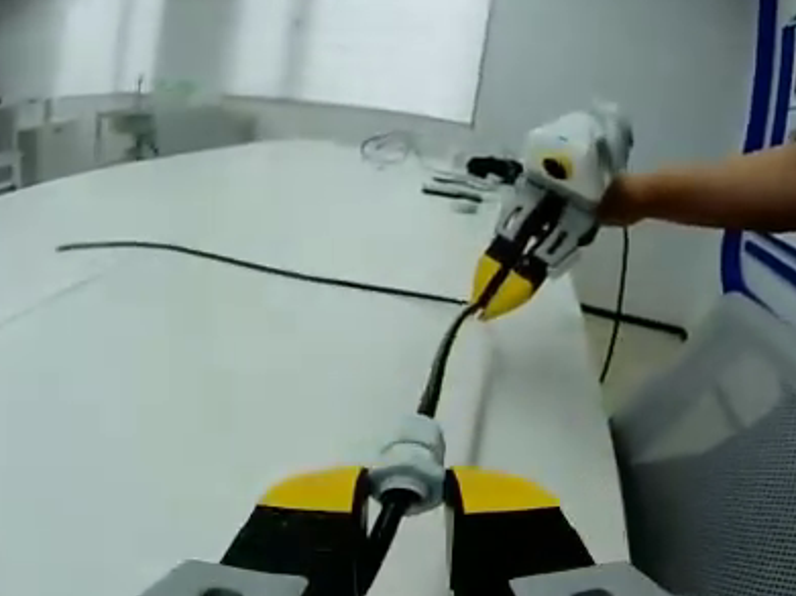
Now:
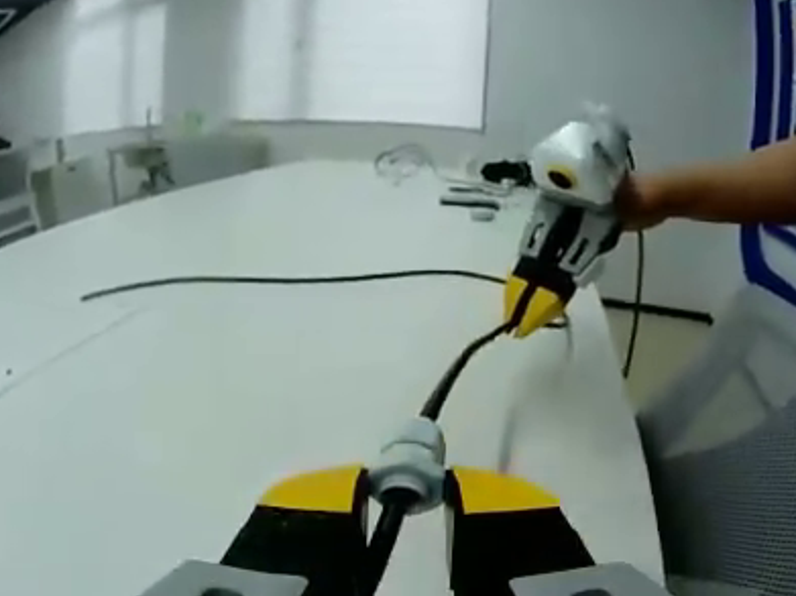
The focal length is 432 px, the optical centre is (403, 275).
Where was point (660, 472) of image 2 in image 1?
[631, 477]
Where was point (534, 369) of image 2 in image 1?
[508, 362]
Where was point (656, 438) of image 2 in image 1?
[629, 443]
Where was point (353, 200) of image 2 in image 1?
[337, 182]
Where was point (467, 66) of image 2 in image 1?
[463, 59]
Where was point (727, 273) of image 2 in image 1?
[706, 289]
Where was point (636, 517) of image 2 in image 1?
[605, 519]
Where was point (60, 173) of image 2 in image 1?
[45, 134]
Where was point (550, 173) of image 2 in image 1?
[546, 161]
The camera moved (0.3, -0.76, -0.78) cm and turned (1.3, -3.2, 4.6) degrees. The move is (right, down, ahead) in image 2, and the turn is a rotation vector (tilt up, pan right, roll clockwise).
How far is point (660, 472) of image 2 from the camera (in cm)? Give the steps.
In image 1: (631, 477)
Lens distortion: too large to triangulate
Estimated depth ≈ 28.2 cm
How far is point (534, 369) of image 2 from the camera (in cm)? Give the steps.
In image 1: (508, 362)
Lens distortion: small
Without the rotation = (508, 362) rotated by (-1.3, 3.2, -4.6) degrees = (542, 364)
Disparity in x = 542 - 534 = 8 px, too small to triangulate
Estimated depth ≈ 42.4 cm
